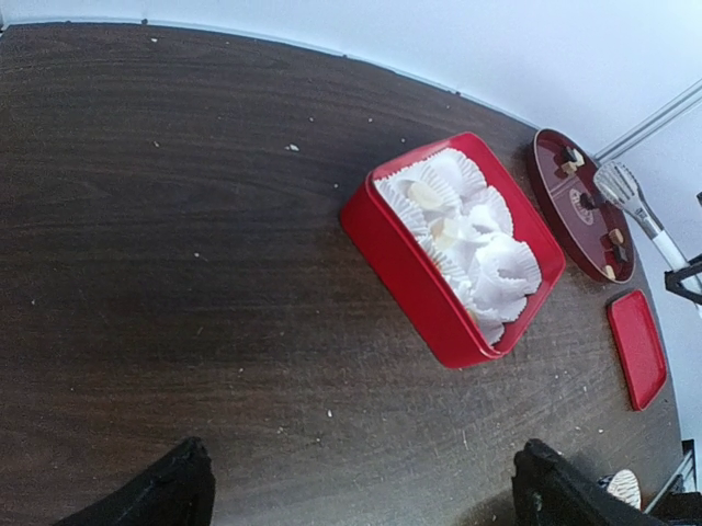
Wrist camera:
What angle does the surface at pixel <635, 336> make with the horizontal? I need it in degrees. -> 1 degree
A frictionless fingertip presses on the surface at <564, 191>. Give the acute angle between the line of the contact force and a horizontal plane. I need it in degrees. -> 88 degrees
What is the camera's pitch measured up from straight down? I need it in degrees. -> 34 degrees
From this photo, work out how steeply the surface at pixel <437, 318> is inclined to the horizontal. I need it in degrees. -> 90 degrees
